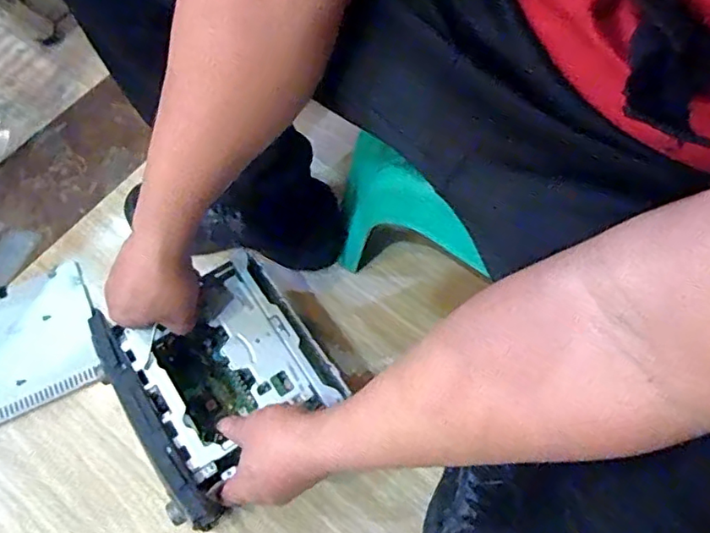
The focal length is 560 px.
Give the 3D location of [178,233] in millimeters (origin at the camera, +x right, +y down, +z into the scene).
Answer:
(-129, -24, 400)

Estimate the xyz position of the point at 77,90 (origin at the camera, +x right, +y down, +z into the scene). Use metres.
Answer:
(-0.396, -0.251, 0.772)

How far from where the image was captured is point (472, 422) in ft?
0.955

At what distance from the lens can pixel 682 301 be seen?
0.213 m

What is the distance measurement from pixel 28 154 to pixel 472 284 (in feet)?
1.953

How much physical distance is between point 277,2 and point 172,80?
0.089m

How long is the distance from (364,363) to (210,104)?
36.7cm

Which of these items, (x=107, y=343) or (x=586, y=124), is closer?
(x=586, y=124)

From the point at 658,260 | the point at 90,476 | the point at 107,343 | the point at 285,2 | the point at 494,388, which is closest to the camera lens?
the point at 658,260

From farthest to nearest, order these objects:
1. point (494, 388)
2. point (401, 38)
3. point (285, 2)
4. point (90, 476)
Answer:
point (90, 476) > point (401, 38) > point (285, 2) > point (494, 388)

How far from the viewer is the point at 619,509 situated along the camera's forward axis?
0.249 metres

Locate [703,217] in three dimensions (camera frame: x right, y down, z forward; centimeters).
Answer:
(12.6, -1.8, 21.6)

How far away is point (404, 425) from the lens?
1.046 feet

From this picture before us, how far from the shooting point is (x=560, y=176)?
31.4 cm

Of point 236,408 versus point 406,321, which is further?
point 406,321

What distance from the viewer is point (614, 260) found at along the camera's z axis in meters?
0.246

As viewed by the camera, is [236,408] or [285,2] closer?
[285,2]

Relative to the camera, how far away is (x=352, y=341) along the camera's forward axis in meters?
0.639

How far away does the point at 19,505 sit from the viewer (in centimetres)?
54.1

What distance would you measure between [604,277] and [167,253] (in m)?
0.291

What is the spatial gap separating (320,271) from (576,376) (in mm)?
437

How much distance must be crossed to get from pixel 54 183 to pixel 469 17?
0.588m

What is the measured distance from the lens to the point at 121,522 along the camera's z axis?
0.535 m
